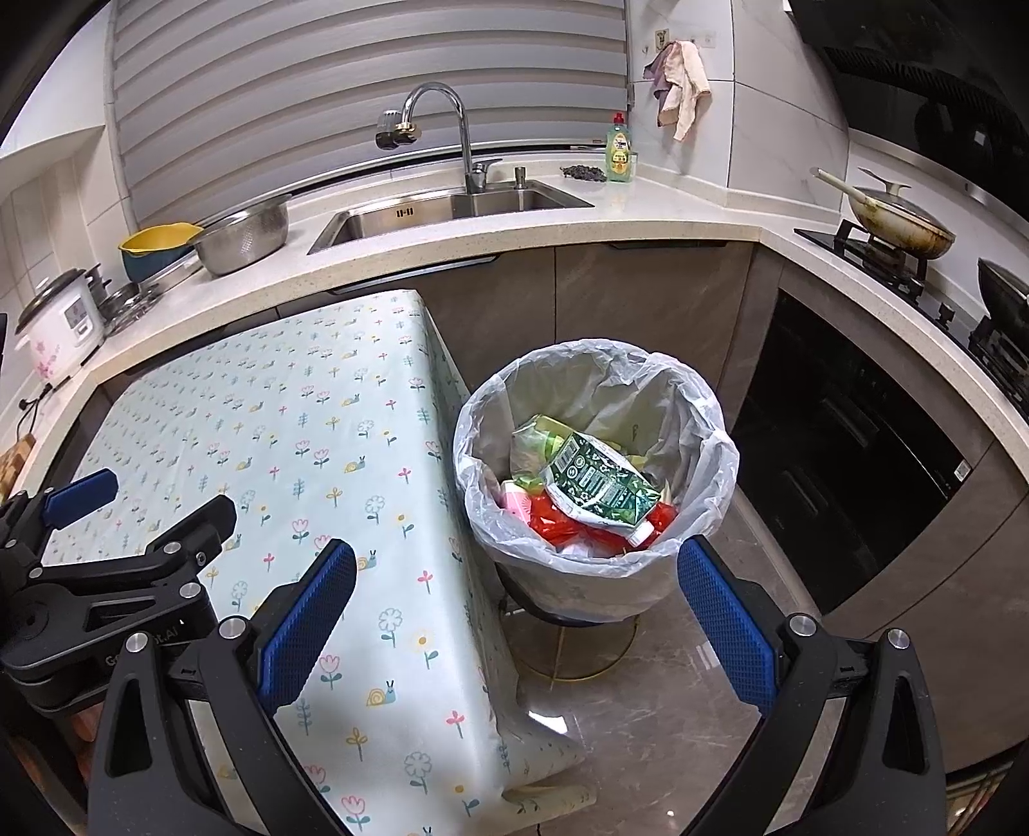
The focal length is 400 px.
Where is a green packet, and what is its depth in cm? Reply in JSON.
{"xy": [591, 480], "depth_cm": 38.8}
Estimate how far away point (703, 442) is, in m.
0.342
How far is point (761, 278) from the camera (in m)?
0.764
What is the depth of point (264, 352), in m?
0.504
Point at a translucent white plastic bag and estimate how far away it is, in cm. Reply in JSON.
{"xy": [619, 393], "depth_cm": 43.6}
